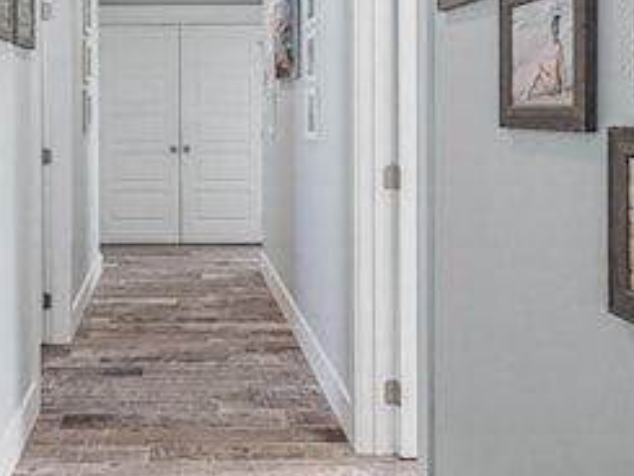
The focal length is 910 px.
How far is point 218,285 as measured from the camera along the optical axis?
628cm

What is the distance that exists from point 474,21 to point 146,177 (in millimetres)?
6254

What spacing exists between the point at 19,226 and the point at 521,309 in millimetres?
2000

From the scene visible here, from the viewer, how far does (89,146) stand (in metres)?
5.87

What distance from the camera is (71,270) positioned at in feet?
15.9

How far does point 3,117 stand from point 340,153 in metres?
1.37

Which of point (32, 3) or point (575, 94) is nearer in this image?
point (575, 94)

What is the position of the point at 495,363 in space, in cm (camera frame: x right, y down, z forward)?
(35, 25, 195)

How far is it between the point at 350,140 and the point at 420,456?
4.41ft

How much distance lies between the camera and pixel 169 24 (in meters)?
7.62

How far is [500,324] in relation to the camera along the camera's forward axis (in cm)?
190

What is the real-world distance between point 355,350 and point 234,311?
7.33ft

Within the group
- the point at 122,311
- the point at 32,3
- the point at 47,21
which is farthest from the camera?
the point at 122,311

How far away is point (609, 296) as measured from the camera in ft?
4.65

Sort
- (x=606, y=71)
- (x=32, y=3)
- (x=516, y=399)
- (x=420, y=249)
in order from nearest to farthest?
(x=606, y=71), (x=516, y=399), (x=420, y=249), (x=32, y=3)

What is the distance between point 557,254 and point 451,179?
1.81 ft

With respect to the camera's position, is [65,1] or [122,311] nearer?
[65,1]

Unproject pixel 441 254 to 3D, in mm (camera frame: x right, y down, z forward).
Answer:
(285, 34, 2240)

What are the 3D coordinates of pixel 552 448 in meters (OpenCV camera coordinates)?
(0.39, 0.35, 1.69)

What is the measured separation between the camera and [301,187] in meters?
4.72

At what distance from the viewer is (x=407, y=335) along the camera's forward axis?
3.35m

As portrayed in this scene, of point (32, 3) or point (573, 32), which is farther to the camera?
point (32, 3)

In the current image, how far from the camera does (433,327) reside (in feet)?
7.64
